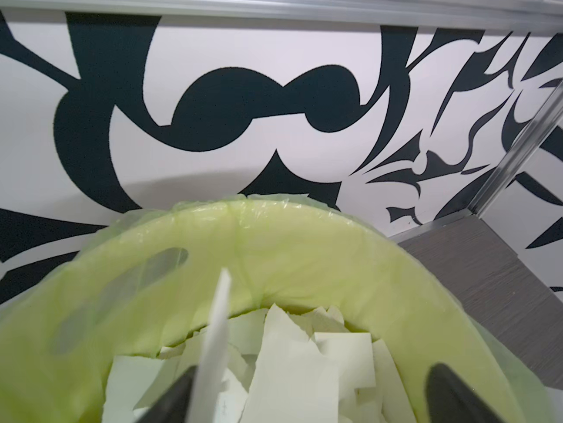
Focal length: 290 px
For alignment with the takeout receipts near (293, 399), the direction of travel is left.
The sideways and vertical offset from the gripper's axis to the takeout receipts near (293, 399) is 1.3 centimetres left and 12.2 centimetres down.
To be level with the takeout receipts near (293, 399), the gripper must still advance 7.4 centimetres.
